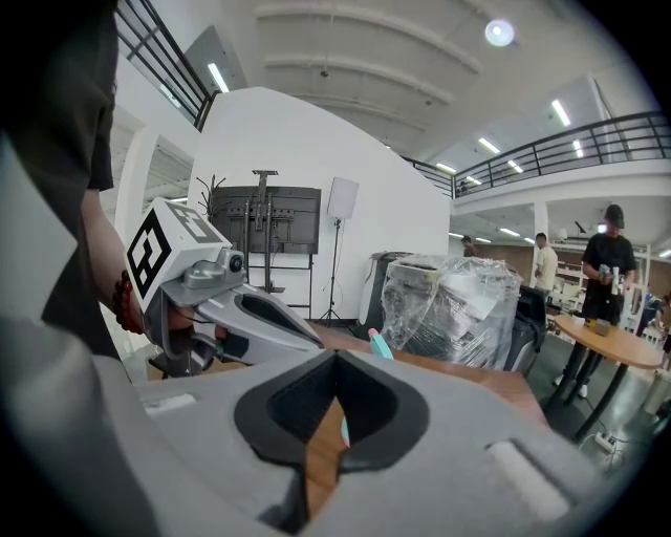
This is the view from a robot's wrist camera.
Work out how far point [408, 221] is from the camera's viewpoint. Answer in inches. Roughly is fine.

About 75 in.

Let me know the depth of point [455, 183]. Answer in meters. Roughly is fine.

Point [455, 183] sits about 3.51 m away.

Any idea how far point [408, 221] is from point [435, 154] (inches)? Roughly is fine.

Estimated: 150 in.

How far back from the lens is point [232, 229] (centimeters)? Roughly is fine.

I'd say 135 cm.

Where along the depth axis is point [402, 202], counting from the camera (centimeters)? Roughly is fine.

I'd estimate 185 cm.

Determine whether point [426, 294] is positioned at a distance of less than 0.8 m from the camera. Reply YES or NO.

YES

